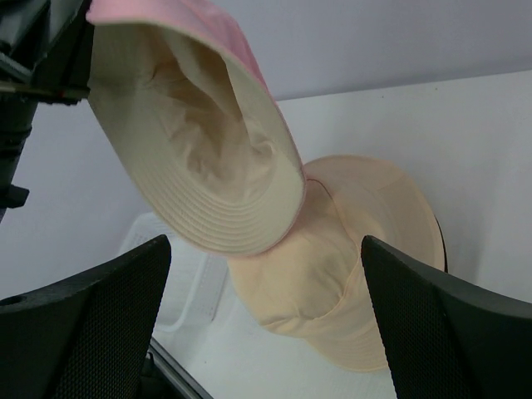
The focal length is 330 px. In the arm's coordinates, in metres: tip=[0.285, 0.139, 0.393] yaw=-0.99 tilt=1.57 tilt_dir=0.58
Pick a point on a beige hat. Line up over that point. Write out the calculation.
Beige hat: at (303, 288)
Going straight down, the gripper lands at: (455, 377)
Error right in the image ≈ -0.062 m
Error up in the image ≈ 0.043 m
Image right, in the arm's axes = (cos(yaw), sin(yaw)) = (cos(-0.99), sin(-0.99)) = (0.549, -0.836)
Image up, in the arm's axes = (-sin(yaw), cos(yaw)) = (0.836, 0.549)
Move = error right · image right + error up · image up = -0.062 · (0.549, -0.836) + 0.043 · (0.836, 0.549) = (0.002, 0.075) m
New position = tip + move = (0.285, 0.139) + (0.002, 0.075) = (0.287, 0.214) m
Distance to move = √(0.002² + 0.075²) = 0.075 m
Lined up before the move (within 0.02 m)? 0.075 ≥ 0.02, so no
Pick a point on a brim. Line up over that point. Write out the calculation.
Brim: at (219, 226)
Going straight down, the gripper lands at: (455, 377)
Error right in the image ≈ -0.135 m
Error up in the image ≈ 0.116 m
Image right, in the arm's axes = (cos(yaw), sin(yaw)) = (cos(-0.99), sin(-0.99)) = (0.549, -0.836)
Image up, in the arm's axes = (-sin(yaw), cos(yaw)) = (0.836, 0.549)
Move = error right · image right + error up · image up = -0.135 · (0.549, -0.836) + 0.116 · (0.836, 0.549) = (0.023, 0.177) m
New position = tip + move = (0.285, 0.139) + (0.023, 0.177) = (0.308, 0.316) m
Distance to move = √(0.023² + 0.177²) = 0.178 m
Lined up before the move (within 0.02 m)? 0.178 ≥ 0.02, so no
